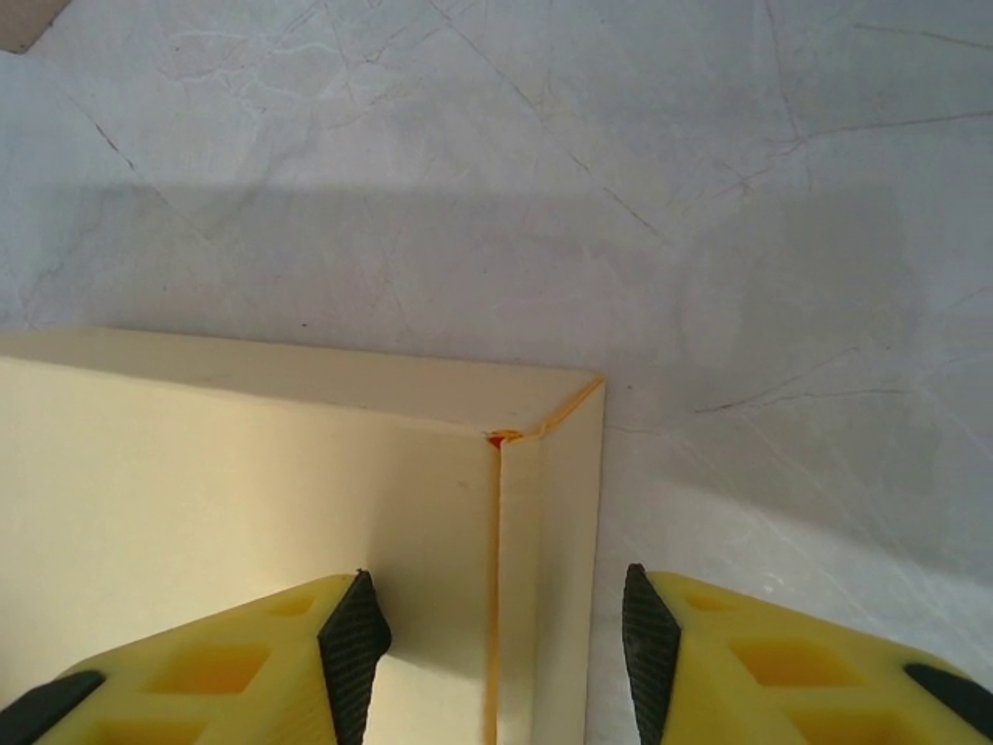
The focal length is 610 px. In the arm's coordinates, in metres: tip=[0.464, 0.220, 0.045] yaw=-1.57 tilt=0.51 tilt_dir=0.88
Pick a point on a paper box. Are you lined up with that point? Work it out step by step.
Paper box: at (188, 477)
Going straight down, the gripper lands at: (499, 604)
Error right in the picture: about -0.054 m
Error up in the picture: about 0.016 m
Picture right, in the arm's axes = (cos(yaw), sin(yaw)) = (cos(-1.57), sin(-1.57)) = (0.001, -1.000)
Picture up, in the arm's axes = (-sin(yaw), cos(yaw)) = (1.000, 0.001)
Move = error right * picture right + error up * picture up = -0.054 * (0.001, -1.000) + 0.016 * (1.000, 0.001) = (0.016, 0.054) m
Goal = tip + move = (0.464, 0.220) + (0.016, 0.054) = (0.480, 0.274) m
Distance to move = sqrt(0.016^2 + 0.054^2) = 0.056 m
Lined up (within 0.02 m)? 0.056 >= 0.02, so no
